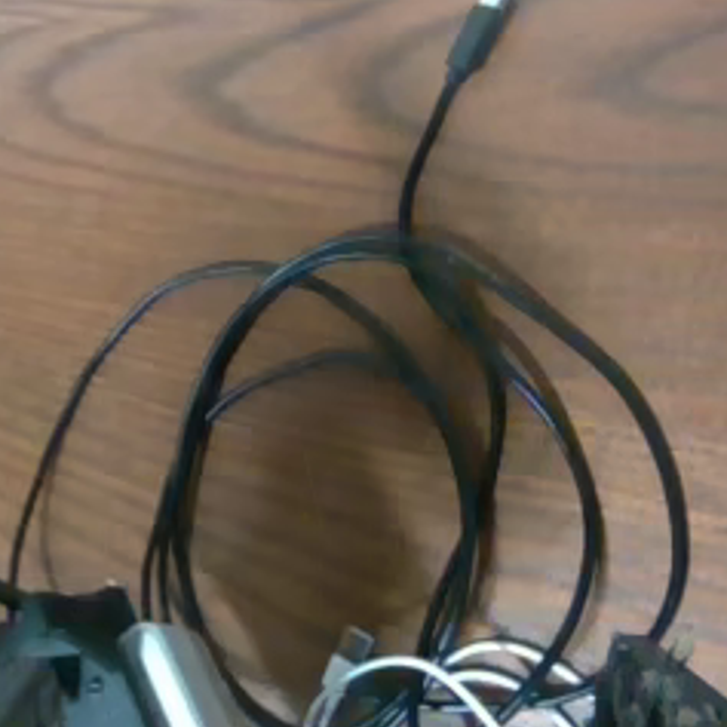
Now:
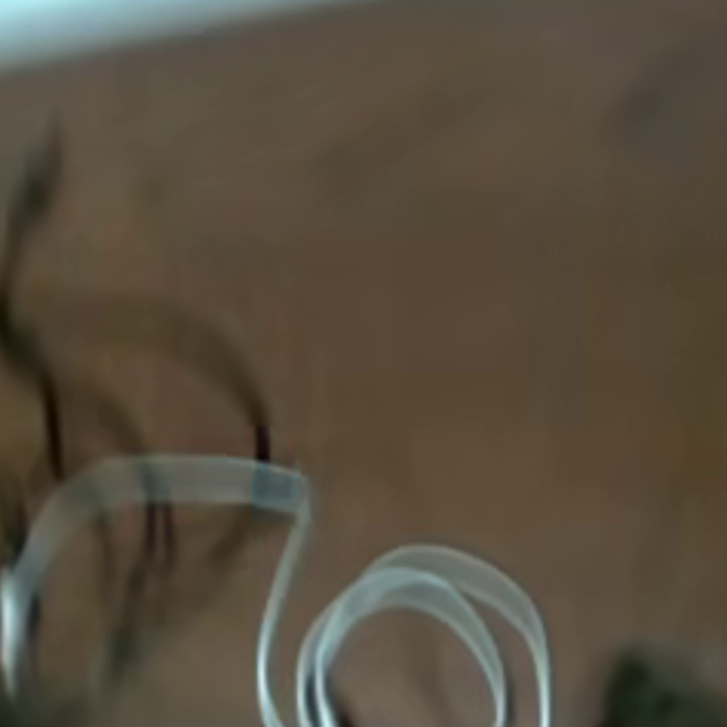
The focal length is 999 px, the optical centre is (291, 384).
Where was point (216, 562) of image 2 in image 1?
[448, 540]
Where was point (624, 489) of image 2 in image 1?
out of view
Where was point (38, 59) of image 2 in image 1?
out of view
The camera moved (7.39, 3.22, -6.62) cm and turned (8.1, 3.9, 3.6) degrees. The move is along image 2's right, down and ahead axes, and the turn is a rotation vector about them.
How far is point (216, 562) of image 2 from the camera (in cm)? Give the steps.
Match in image 1: (448, 540)
Lens distortion: small
With the camera's turn undone = (448, 540) rotated by (-8.1, -3.9, -3.6) degrees = (397, 678)
Disparity in x = 397 - 216 = 181 px
Pixels from centre = 397 - 291 = 106 px
Depth = (focal length * move right - pixels from centre * move ahead) / disparity = (999 * 7.39 - 106 * (-6.62)) / 181 = (7382.61 - (-701.72)) / 181 = 8084.33 / 181 = 44.7 cm
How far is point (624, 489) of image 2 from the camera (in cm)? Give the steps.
Match in image 1: out of view, so can't triangulate
Depth by eye ≈ 37.4 cm
